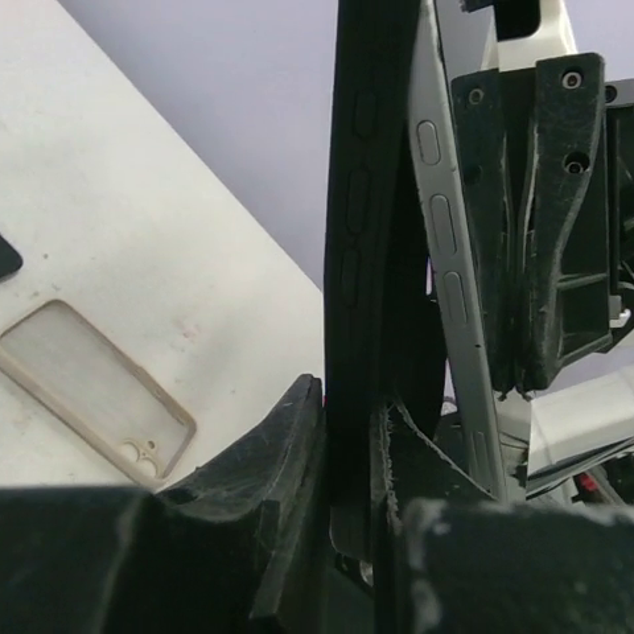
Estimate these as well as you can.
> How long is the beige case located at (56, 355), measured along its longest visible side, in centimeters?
15.0
